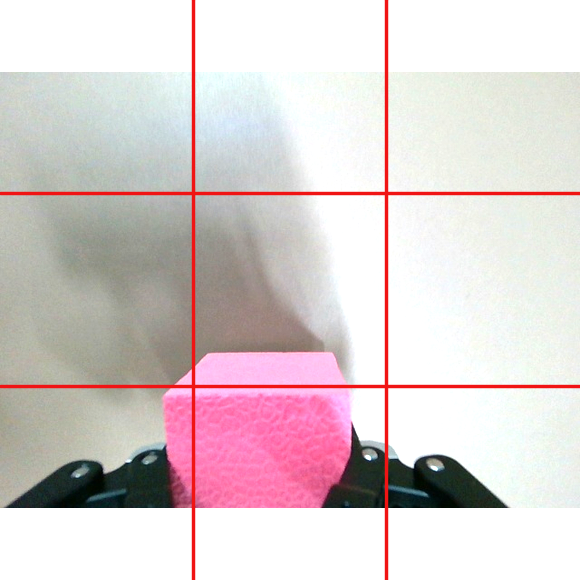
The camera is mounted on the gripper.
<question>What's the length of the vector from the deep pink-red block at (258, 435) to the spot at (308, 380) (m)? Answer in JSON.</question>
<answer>{"answer_m": 0.025}</answer>
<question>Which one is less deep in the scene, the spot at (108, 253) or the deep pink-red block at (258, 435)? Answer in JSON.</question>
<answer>{"answer": "deep pink-red block at (258, 435)"}</answer>
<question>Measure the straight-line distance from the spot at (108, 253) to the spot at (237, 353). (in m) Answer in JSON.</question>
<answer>{"answer_m": 0.078}</answer>
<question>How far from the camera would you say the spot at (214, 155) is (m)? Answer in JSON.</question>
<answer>{"answer_m": 0.167}</answer>
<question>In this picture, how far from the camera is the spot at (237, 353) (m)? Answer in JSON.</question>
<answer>{"answer_m": 0.167}</answer>
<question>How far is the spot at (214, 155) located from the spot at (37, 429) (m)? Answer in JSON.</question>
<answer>{"answer_m": 0.156}</answer>
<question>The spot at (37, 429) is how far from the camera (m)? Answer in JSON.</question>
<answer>{"answer_m": 0.166}</answer>
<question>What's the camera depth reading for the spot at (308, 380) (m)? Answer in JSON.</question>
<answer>{"answer_m": 0.121}</answer>
